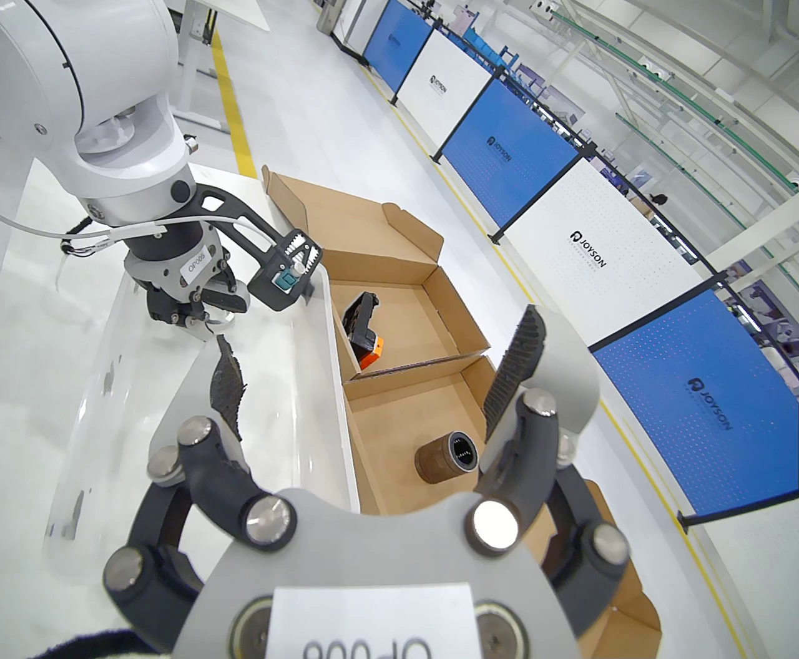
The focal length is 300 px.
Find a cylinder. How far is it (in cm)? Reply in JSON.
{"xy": [450, 456], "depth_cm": 36.0}
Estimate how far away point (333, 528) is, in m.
0.057
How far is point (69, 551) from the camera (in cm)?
20.1
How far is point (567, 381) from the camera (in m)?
0.087
